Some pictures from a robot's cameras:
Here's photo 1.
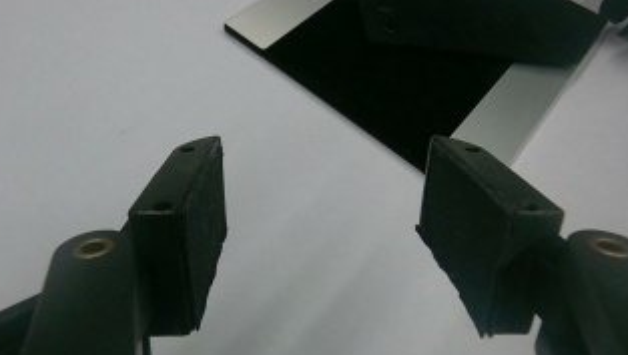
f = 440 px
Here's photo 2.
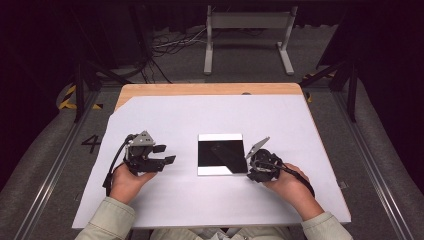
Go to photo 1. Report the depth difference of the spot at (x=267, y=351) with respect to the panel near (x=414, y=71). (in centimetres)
Roughly -8.3 cm.
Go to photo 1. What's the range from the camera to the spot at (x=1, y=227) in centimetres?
Roughly 16.5 cm.
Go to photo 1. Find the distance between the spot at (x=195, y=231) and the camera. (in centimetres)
Roughly 8.3 cm.
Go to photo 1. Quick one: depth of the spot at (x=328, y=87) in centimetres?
Roughly 22.4 cm.
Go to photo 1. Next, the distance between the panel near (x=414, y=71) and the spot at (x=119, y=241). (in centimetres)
Roughly 19.8 cm.
